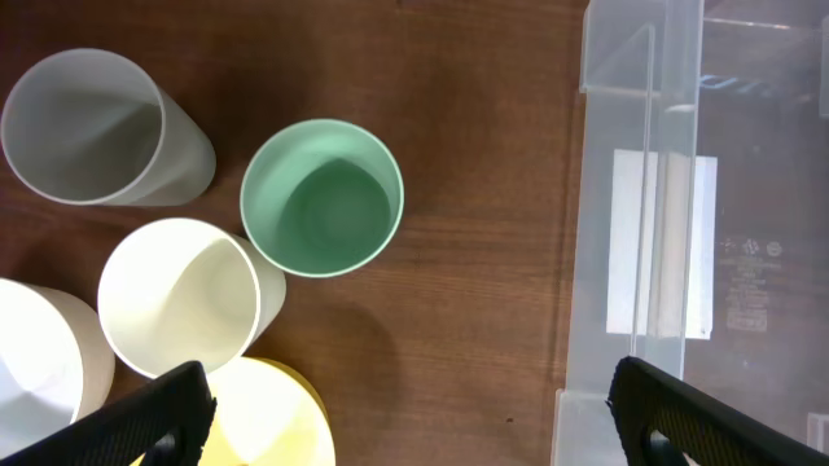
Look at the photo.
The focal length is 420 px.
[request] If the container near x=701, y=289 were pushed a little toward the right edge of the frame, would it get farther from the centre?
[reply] yes
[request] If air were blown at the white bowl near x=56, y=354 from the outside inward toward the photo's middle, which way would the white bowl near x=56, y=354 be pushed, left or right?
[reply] right
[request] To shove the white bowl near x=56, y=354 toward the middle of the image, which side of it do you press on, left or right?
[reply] left
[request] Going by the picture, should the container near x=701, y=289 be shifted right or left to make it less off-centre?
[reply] left
